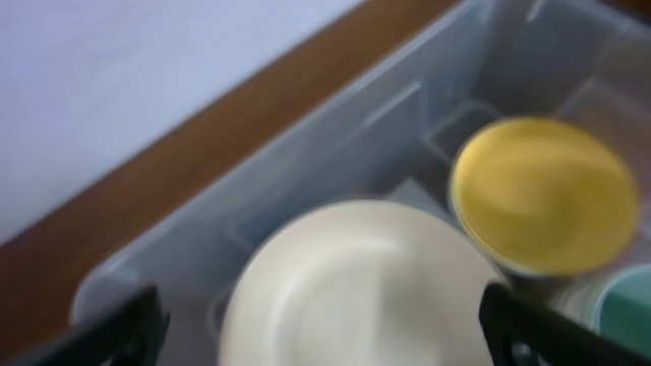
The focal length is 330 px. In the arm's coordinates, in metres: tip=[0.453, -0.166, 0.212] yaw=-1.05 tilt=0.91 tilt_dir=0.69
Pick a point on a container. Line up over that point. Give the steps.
Container: pixel (512, 57)
Going straight down, the gripper lands at: (373, 323)
Error right in the picture ≈ 0.131 m
Error up in the picture ≈ 0.206 m
Picture right, in the arm's axes = (cos(yaw), sin(yaw)) = (cos(-1.05), sin(-1.05)) = (0.498, -0.867)
Picture up, in the arm's axes = (-sin(yaw), cos(yaw)) = (0.867, 0.498)
Move = error right × picture right + error up × picture up = 0.131 × (0.498, -0.867) + 0.206 × (0.867, 0.498) = (0.244, -0.011) m
Goal = tip + move = (0.453, -0.166) + (0.244, -0.011) = (0.697, -0.177) m
Distance to move = √(0.244² + (-0.011)²) = 0.244 m
Already lined up (within 0.02 m)? 0.244 ≥ 0.02, so no
